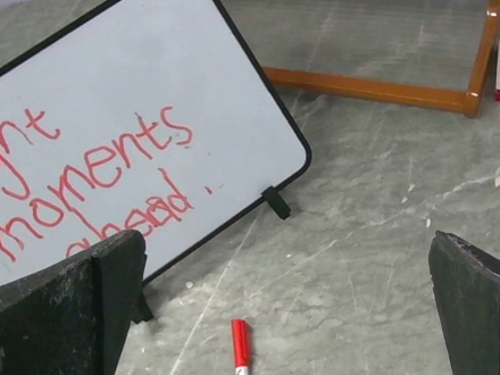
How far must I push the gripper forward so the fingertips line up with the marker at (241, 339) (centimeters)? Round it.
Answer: I'd say 8 centimeters.
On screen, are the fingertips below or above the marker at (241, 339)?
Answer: In the shot, the fingertips are above the marker at (241, 339).
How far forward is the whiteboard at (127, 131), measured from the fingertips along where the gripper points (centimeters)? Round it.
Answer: I'd say 21 centimeters.
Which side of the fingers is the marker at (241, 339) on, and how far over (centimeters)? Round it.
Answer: Best guess: 5 centimeters left.
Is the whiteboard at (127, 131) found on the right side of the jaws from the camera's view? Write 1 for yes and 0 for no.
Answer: 0
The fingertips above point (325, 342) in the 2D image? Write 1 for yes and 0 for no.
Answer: 1.
